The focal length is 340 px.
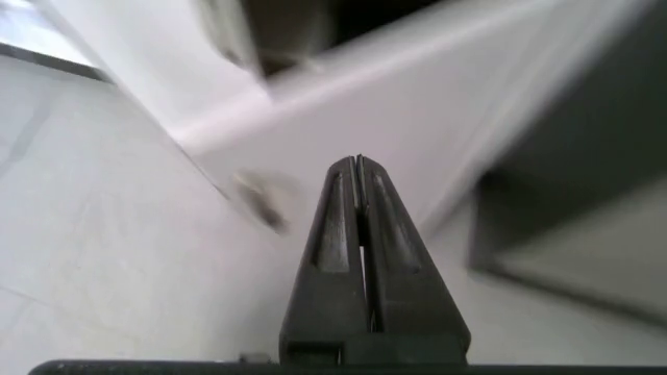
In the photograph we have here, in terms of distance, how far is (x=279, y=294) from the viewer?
925 millimetres

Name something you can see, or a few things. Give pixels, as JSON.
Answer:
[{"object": "door", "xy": [417, 115]}]

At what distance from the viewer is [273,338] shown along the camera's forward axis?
0.887m
